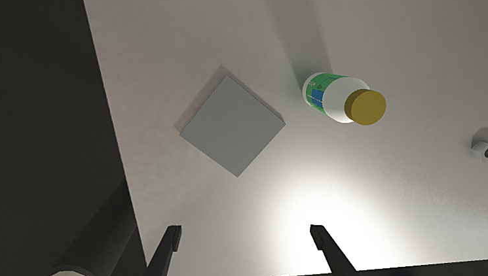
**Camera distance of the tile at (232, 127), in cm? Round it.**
About 33 cm

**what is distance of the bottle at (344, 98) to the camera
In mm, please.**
About 230 mm

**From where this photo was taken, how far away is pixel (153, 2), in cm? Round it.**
About 28 cm

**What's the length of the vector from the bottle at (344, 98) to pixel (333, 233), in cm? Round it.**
About 26 cm

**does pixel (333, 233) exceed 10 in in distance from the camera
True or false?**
True

